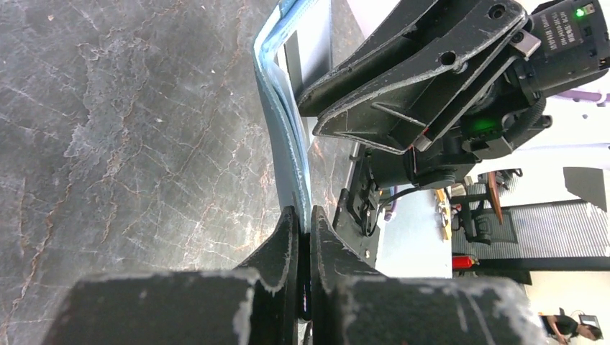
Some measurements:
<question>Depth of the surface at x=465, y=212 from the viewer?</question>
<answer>About 3.622 m.</answer>
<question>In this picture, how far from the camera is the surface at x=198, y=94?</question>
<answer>About 0.243 m.</answer>
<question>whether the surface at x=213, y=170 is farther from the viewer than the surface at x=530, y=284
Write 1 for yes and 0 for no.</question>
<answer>0</answer>
